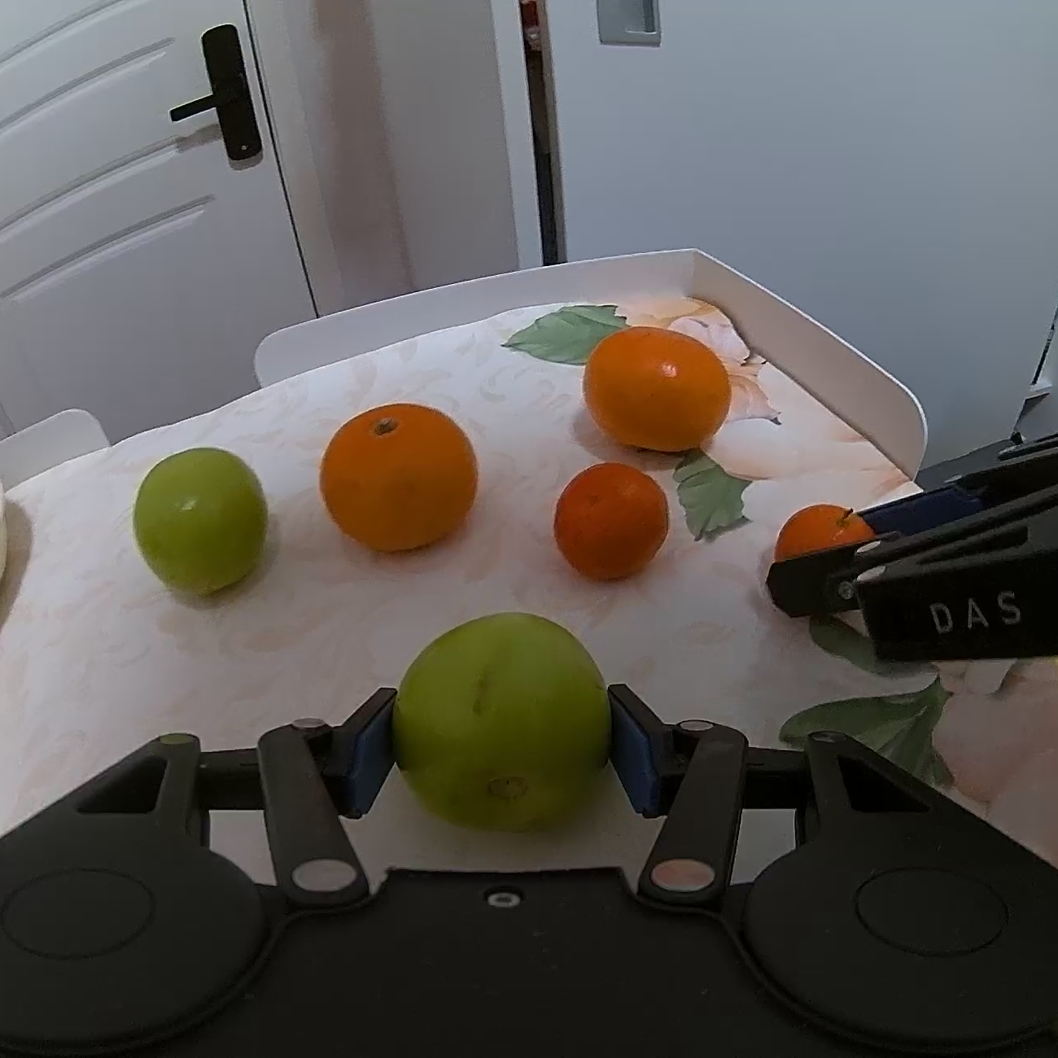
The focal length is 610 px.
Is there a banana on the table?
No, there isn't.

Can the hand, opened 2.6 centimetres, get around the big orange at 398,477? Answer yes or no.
no

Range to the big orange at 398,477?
about 20.1 centimetres

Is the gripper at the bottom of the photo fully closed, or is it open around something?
Partly open, around a green fruit.

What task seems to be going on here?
Grippers seem to be picking up or sorting fruit on a table.

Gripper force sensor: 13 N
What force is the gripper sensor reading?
The gripper force sensor reads 13 N.

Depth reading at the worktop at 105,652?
about 20.2 centimetres

